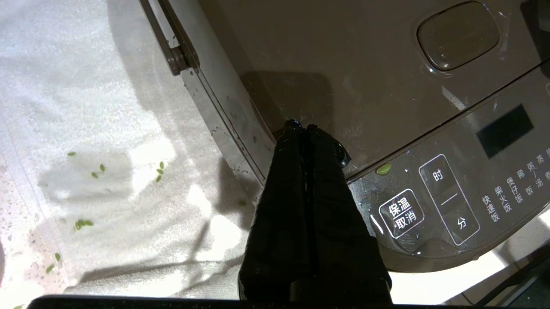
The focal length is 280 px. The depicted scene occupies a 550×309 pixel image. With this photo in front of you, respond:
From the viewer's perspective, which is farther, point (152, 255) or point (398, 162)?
point (152, 255)

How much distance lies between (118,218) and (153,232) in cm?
3.6

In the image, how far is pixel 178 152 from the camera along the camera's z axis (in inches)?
11.85

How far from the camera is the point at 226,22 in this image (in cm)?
13.9

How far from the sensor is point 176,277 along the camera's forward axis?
26.7 cm

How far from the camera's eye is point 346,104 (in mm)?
142

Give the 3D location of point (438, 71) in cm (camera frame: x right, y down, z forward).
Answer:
(8.0, -4.4, 13.7)

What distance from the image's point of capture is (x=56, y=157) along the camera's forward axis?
0.277m

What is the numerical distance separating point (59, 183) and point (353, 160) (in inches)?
11.21

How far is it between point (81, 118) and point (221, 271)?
21.0 centimetres

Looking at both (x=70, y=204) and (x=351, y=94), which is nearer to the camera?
(x=351, y=94)

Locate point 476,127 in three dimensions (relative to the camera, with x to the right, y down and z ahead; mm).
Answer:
(98, -16, 136)

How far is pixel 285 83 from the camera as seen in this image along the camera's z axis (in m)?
0.139

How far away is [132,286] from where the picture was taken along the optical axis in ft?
0.832

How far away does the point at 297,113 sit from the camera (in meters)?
0.137

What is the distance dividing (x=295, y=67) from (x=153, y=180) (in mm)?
213

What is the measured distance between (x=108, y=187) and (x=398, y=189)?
0.270 meters

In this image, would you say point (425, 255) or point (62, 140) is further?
point (62, 140)

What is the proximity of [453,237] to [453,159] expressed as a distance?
0.120 feet

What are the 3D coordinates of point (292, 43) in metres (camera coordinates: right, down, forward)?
(0.009, -0.060, 0.143)

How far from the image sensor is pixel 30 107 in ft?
0.917
